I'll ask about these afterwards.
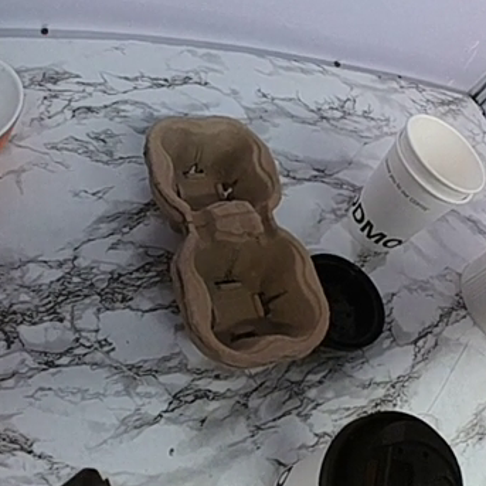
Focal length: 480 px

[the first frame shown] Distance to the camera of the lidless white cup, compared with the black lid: farther.
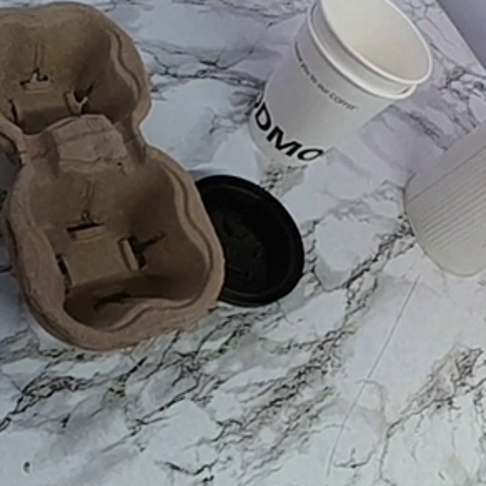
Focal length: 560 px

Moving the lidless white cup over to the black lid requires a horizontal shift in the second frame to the left.
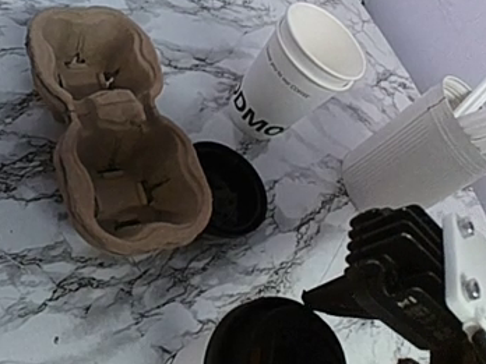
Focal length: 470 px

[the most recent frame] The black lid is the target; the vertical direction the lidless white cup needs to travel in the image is down.
